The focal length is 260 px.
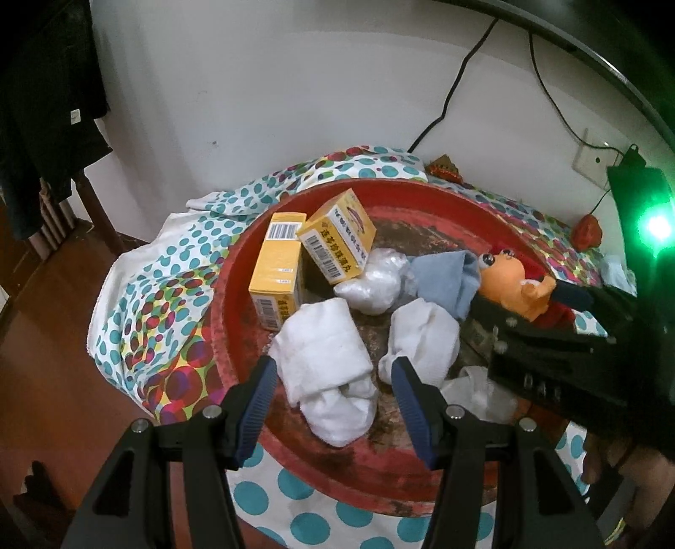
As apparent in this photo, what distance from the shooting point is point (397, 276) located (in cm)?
19.9

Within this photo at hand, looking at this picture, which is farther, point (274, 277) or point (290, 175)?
point (290, 175)

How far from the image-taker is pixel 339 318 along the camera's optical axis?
15.4cm

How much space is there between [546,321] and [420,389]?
17.2 centimetres

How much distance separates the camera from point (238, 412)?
7.5cm

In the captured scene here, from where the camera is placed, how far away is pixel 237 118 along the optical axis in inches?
17.22

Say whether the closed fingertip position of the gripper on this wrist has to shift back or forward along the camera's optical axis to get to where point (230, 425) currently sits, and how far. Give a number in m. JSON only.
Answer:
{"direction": "back", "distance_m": 0.061}

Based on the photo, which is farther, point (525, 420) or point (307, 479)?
point (307, 479)

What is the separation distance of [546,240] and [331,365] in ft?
1.296

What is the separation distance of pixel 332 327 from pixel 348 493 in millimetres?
93

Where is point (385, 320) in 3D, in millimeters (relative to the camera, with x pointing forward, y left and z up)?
(209, -44, -24)

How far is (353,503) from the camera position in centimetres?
9.6

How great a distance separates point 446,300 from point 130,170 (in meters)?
1.083

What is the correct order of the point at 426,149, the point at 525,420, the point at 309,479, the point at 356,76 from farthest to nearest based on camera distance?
the point at 426,149 > the point at 356,76 > the point at 309,479 > the point at 525,420

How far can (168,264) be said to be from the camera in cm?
42.5

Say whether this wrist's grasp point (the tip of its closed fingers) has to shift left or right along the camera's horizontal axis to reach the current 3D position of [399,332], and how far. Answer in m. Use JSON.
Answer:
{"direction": "right", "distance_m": 0.044}

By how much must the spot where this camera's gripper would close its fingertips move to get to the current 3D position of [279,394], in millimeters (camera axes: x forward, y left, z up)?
(38, 37, -37)

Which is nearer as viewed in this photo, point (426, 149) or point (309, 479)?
point (309, 479)

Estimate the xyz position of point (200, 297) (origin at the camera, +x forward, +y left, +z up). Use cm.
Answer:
(32.1, 18.0, -0.9)

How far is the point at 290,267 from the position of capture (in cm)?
17.5

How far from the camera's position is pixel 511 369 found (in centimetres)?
10.0

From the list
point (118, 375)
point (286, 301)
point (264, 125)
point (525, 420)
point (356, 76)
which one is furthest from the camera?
point (264, 125)

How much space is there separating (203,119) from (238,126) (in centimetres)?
11.2

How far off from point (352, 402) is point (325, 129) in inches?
17.87

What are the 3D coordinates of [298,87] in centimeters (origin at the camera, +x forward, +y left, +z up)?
(35.6, 6.1, 36.4)

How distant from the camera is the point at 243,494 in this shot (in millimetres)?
123

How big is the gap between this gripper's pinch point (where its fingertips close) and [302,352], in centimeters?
2.0
